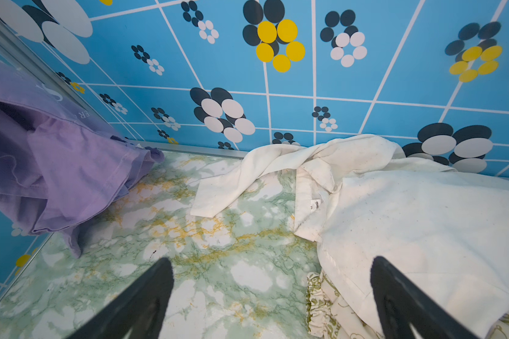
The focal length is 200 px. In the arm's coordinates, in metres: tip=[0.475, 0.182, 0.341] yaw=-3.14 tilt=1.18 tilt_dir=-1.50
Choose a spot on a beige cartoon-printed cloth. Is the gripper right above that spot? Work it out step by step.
Beige cartoon-printed cloth: pixel (334, 321)
Going straight down, the gripper lands at: (299, 315)
Gap right in the image ≈ 0.052 m
Gap up in the image ≈ -0.009 m
Image right, in the arm's axes = (cos(yaw), sin(yaw)) = (cos(-3.14), sin(-3.14)) = (-1.000, -0.002)
Image up, in the arm's axes = (-sin(yaw), cos(yaw)) = (0.002, -1.000)
Move = gap right × image right + gap up × image up = 0.052 × (-1.000, -0.002) + (-0.009) × (0.002, -1.000) = (-0.052, 0.009) m
Target = tip + move = (0.475, 0.182) + (-0.052, 0.009) = (0.423, 0.191) m
Length of the move = √((-0.052)² + 0.009²) = 0.053 m
Lined up (within 0.02 m)? 0.053 ≥ 0.02, so no
